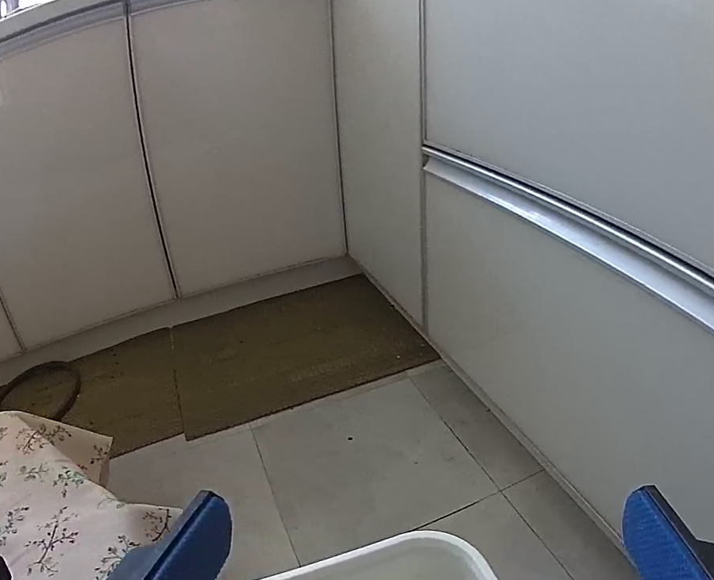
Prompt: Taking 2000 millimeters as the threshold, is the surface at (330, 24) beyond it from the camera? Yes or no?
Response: no

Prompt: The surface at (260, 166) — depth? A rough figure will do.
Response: about 989 millimeters

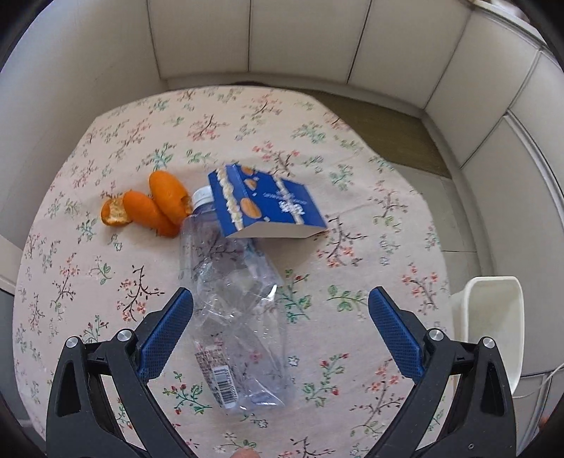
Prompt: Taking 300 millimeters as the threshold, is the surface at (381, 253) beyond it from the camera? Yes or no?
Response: no

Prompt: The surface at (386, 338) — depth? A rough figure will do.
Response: about 83 millimeters

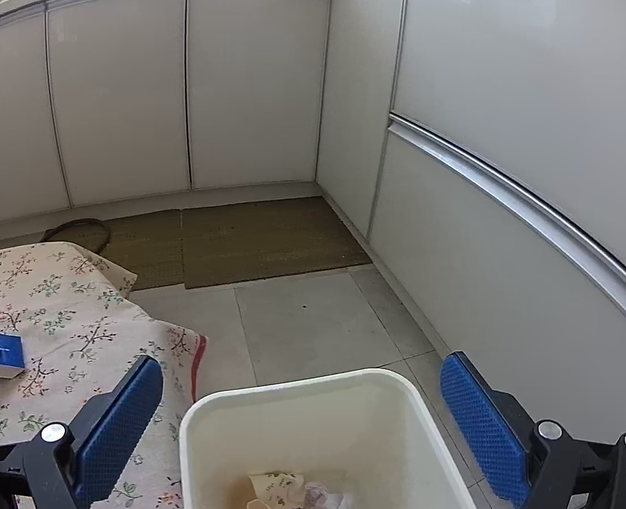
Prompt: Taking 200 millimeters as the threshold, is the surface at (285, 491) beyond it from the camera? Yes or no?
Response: yes

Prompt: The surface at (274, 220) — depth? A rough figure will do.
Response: about 1061 millimeters

